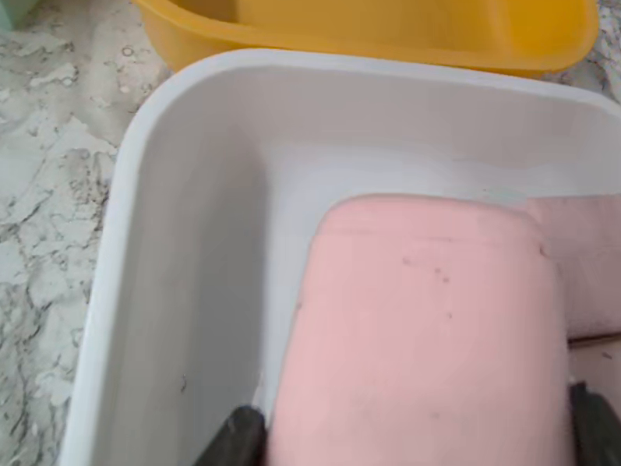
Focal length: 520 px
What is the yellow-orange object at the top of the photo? It is a plastic container, like a tray or bin.
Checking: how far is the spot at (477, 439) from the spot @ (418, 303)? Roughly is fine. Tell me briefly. That's roughly 20 mm.
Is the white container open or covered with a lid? The white container is open, with no lid on it.
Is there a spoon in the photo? No, there is no spoon in view.
